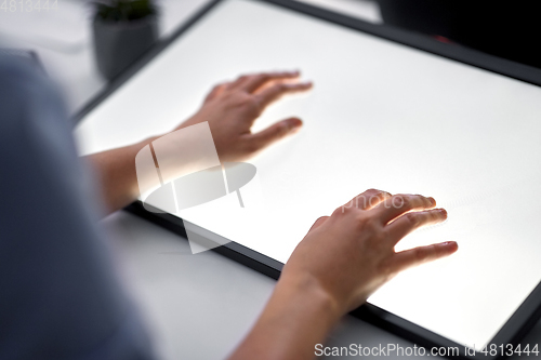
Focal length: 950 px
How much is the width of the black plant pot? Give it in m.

I'd put it at 0.10 m.

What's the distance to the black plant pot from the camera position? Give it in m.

Approximately 1.31 m.

